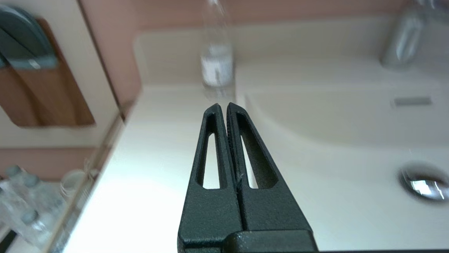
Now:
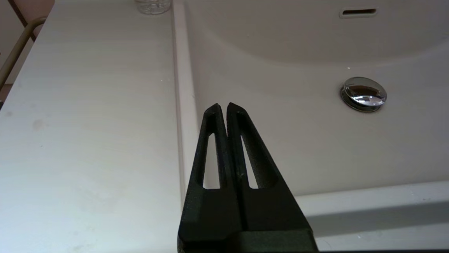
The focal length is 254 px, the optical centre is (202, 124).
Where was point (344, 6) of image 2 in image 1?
[396, 95]
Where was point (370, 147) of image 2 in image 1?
[438, 244]
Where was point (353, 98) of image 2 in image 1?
[414, 186]
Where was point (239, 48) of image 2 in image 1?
[294, 131]
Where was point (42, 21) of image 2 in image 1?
[131, 104]
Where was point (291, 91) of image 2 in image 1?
[345, 174]
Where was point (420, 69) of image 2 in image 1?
out of view
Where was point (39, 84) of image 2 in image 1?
[128, 158]
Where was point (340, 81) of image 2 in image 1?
[399, 167]
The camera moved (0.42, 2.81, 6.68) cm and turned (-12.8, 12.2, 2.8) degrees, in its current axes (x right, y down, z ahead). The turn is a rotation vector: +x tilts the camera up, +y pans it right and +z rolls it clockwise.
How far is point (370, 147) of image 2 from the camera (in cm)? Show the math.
Match in image 1: (438, 244)
Lens distortion: small
Without the rotation = (438, 244) rotated by (12.8, -12.2, -2.8) degrees = (345, 160)
Parallax in x = 345 − 370 = -25 px
Pixels from centre = 345 − 202 = 143 px
Depth = (focal length × move right − pixels from centre × move ahead) ÷ parallax = (254 × 0.42 − 143 × 6.68) ÷ (-25) = (106.68 − 955.24) ÷ (-25) = -848.56 ÷ (-25) = 33.9 cm
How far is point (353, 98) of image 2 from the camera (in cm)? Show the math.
Match in image 1: (414, 186)
Lens distortion: small
Without the rotation = (414, 186) rotated by (12.8, -12.2, -2.8) degrees = (333, 116)
Parallax in x = 333 − 353 = -20 px
Pixels from centre = 333 − 202 = 131 px
Depth = (focal length × move right − pixels from centre × move ahead) ÷ parallax = (254 × 0.42 − 131 × 6.68) ÷ (-20) = (106.68 − 875.08) ÷ (-20) = -768.4 ÷ (-20) = 38.4 cm
